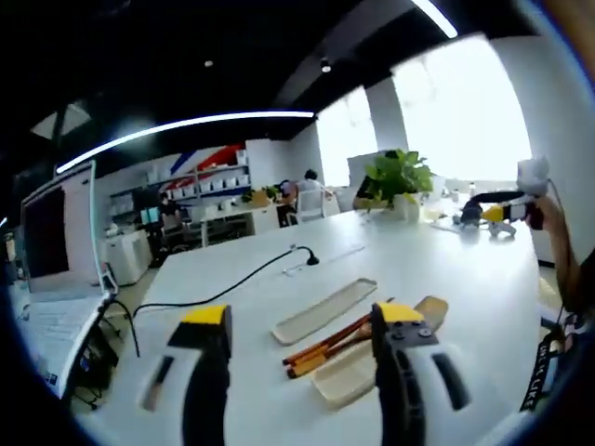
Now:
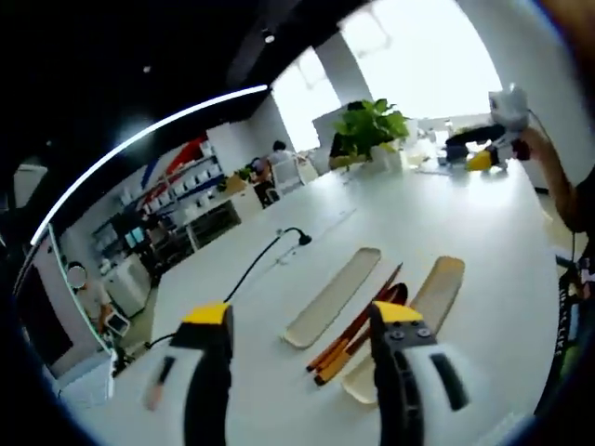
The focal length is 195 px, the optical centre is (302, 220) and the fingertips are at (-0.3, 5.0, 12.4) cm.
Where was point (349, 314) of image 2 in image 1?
[335, 326]
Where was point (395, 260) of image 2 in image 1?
[388, 294]
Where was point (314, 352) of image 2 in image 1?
[293, 349]
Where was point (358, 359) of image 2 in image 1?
[333, 362]
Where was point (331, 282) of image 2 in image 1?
[327, 299]
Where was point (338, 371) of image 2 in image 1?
[313, 369]
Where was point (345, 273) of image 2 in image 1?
[341, 294]
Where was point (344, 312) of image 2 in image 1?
[331, 324]
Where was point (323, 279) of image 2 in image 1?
[320, 295]
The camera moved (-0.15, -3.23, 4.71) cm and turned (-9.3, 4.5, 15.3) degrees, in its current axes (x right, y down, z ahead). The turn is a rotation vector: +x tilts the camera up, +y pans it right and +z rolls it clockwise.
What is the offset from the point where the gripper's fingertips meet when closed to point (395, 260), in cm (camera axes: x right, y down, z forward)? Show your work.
In image 1: (388, 294)
Lens distortion: too large to triangulate
Depth ≈ 32.6 cm
Right of the camera ≈ 17.1 cm
Down from the camera ≈ 7.4 cm
From the fingertips = (right, down, depth) − fingertips = (17.1, 7.4, 32.6) − (-0.3, 5.0, 12.4) = (17.4, 2.4, 20.2) cm
Between the fingers? no
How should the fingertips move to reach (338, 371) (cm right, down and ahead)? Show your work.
In image 1: (313, 369)
Lens distortion: too large to triangulate
Depth ≈ 18.4 cm
Right of the camera ≈ 4.4 cm
Down from the camera ≈ 18.6 cm
From the fingertips = (right, down, depth) − fingertips = (4.4, 18.6, 18.4) − (-0.3, 5.0, 12.4) = (4.7, 13.6, 6.0) cm
Between the fingers? no
